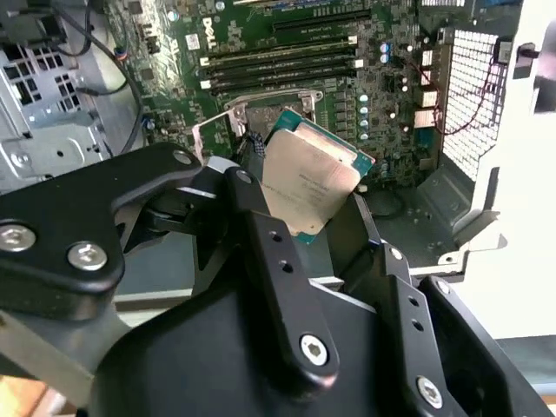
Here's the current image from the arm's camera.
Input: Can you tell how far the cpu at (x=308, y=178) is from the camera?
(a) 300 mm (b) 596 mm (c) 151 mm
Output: c
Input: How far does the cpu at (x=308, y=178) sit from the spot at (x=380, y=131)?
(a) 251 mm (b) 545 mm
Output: a
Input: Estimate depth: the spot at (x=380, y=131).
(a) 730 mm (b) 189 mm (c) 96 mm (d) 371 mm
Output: d
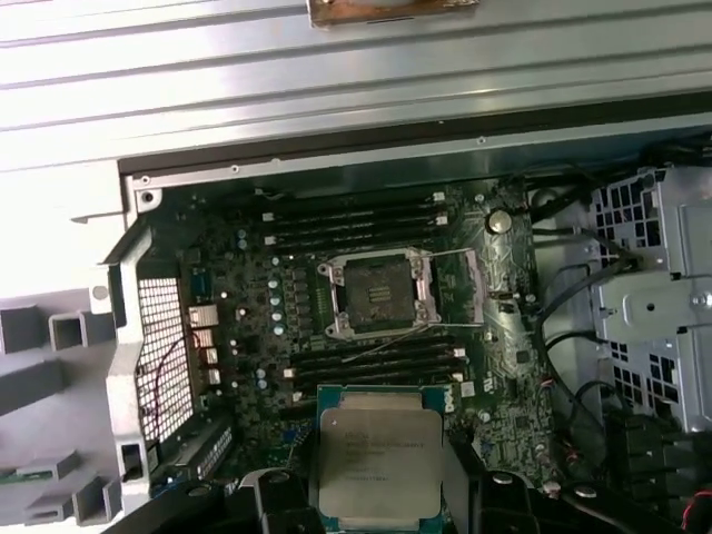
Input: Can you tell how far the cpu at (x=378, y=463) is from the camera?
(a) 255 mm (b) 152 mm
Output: b
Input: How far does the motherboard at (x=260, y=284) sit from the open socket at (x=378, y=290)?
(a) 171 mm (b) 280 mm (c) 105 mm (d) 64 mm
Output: c
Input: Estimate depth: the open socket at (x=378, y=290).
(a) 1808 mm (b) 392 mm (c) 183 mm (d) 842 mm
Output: b
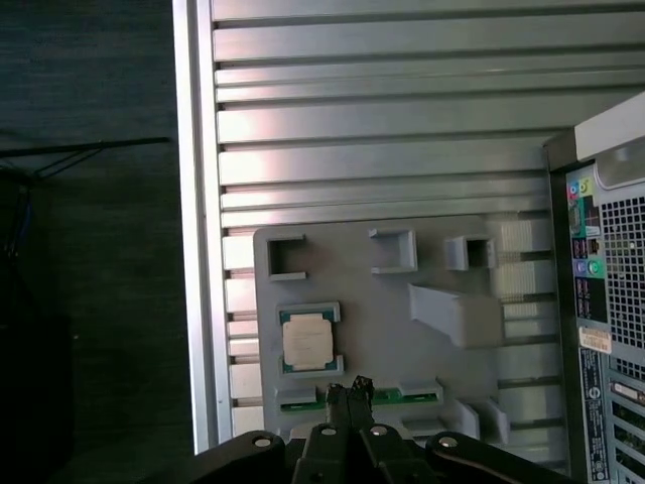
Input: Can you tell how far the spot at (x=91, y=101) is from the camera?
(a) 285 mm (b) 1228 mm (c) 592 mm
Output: b
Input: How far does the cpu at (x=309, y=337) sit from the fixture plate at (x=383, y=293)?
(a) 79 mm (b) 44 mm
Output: a
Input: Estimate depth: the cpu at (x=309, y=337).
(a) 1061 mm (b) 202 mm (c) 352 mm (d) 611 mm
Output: c
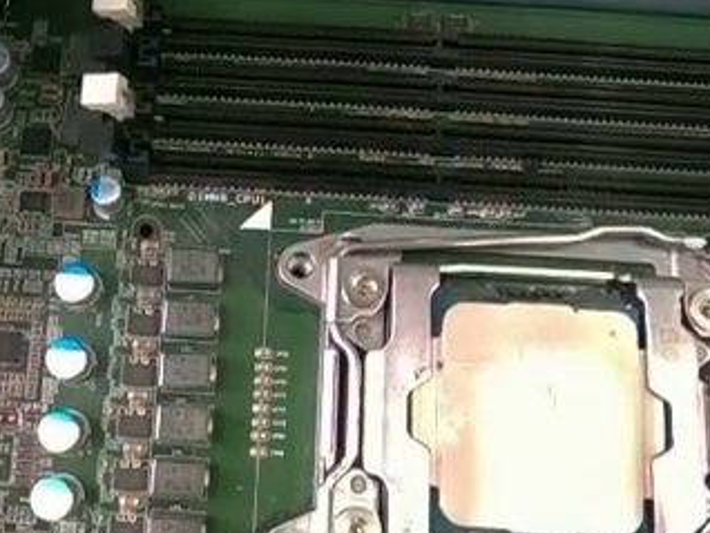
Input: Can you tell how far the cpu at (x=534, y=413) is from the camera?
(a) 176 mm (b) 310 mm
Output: a
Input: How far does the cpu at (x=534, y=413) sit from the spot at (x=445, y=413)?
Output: 17 mm
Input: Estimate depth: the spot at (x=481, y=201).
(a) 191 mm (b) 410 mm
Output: a
